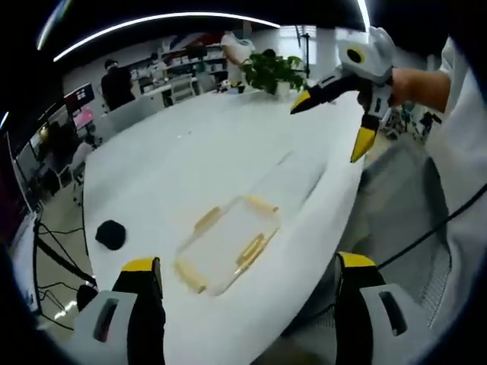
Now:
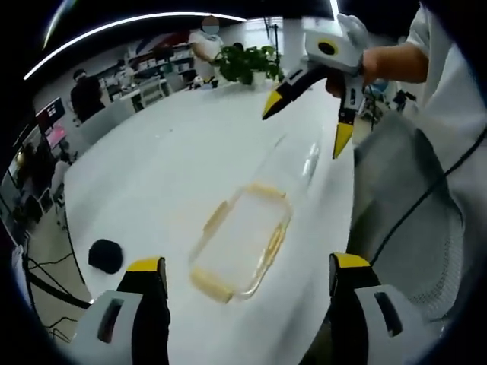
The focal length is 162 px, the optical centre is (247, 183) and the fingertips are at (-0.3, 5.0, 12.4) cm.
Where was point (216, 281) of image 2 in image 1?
[193, 274]
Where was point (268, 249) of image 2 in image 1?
[243, 255]
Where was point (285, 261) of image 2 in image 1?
[263, 269]
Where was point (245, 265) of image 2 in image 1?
[223, 265]
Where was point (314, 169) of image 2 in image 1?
[313, 187]
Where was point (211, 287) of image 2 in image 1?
[188, 277]
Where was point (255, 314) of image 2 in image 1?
[225, 308]
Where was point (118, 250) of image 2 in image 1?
[123, 231]
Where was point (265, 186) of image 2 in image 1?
[258, 200]
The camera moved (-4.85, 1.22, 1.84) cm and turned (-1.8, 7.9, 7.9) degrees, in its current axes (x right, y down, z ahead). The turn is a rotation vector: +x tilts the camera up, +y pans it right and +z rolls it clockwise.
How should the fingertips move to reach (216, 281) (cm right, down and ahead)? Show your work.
In image 1: (193, 274)
Lens distortion: too large to triangulate
Depth: about 19.0 cm
Right of the camera: about -4.3 cm
Down from the camera: about 13.6 cm
From the fingertips = (right, down, depth) - fingertips = (-4.3, 13.6, 19.0) - (-0.3, 5.0, 12.4) = (-4.0, 8.6, 6.6) cm
Between the fingers? no
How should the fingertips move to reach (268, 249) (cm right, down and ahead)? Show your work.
In image 1: (243, 255)
Lens distortion: small
Corrected for the turn = (243, 255) rotated by (1.8, -7.9, -7.9) degrees = (230, 251)
Shift in x = 230 - 268 = -38 px
Pixels from centre = 230 - 247 = -17 px
Depth = (focal length * move right - pixels from centre * move ahead) / shift = (162 * (-4.85) - (-17) * 1.84) / (-38) = (-785.7 - (-31.28)) / (-38) = -754.42 / (-38) = 19.9 cm
Right of the camera: about 2.8 cm
Down from the camera: about 8.7 cm
From the fingertips = (right, down, depth) - fingertips = (2.8, 8.7, 19.9) - (-0.3, 5.0, 12.4) = (3.1, 3.7, 7.5) cm
Between the fingers? no
